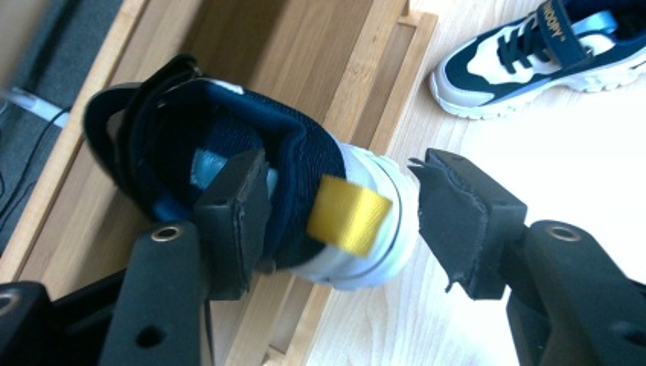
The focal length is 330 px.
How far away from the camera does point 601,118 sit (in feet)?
1.167

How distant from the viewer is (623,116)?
1.151ft

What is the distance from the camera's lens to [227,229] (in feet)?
0.257

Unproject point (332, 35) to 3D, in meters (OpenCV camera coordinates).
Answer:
(0.007, -0.106, 0.238)

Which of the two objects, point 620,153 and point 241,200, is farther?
point 620,153

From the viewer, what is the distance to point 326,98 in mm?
229

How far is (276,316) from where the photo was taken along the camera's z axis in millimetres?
214

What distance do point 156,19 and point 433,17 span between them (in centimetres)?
31.6

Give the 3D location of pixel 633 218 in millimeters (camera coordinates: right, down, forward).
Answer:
(315, 36, 333)

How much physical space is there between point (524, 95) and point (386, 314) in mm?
284

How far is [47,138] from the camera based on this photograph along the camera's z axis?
4.558 ft

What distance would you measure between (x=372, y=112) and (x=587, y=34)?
0.215 metres

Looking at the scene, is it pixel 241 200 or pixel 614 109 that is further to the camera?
pixel 614 109

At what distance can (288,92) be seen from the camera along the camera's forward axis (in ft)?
0.779

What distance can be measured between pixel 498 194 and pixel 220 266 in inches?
2.81

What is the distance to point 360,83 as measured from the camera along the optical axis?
0.223m

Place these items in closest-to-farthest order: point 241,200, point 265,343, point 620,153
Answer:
1. point 241,200
2. point 265,343
3. point 620,153
